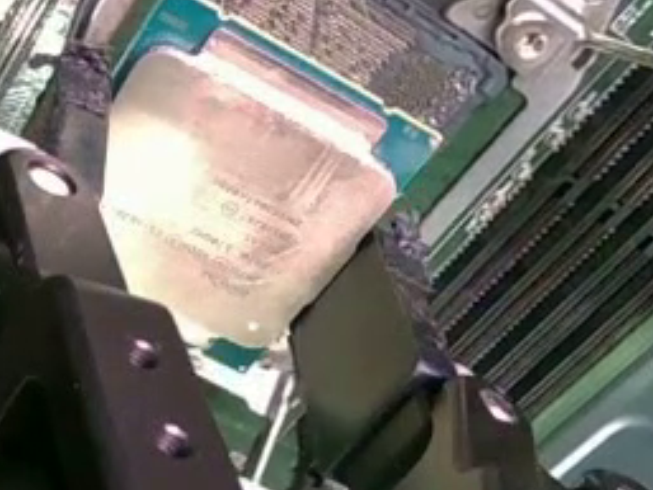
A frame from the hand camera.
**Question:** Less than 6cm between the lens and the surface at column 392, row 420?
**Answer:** Nope

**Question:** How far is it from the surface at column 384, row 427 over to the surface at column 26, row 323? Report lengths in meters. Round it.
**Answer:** 0.06m

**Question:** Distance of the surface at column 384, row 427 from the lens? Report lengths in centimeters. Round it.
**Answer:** 13cm

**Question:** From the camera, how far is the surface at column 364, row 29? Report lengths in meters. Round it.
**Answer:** 0.17m

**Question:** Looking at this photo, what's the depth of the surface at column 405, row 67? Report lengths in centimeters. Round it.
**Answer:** 17cm

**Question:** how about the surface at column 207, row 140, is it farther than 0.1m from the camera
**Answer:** Yep

